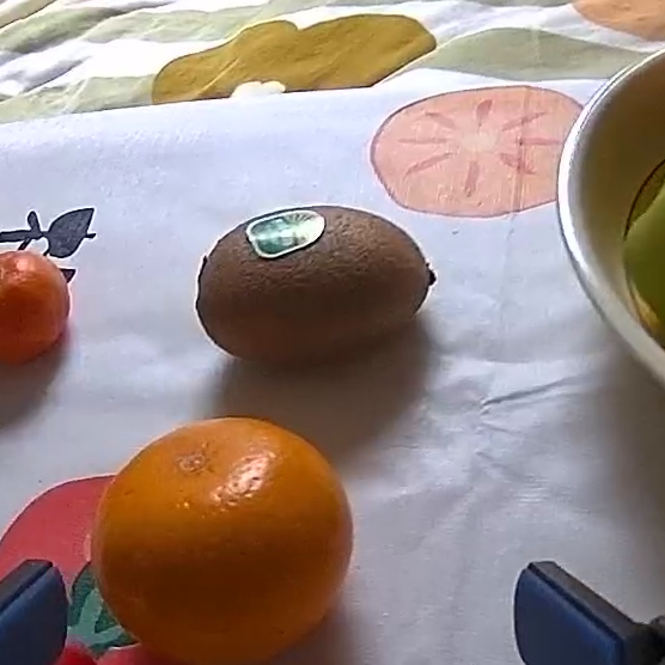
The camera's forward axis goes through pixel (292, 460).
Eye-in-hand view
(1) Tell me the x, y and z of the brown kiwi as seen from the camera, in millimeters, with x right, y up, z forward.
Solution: (6, 22, 238)
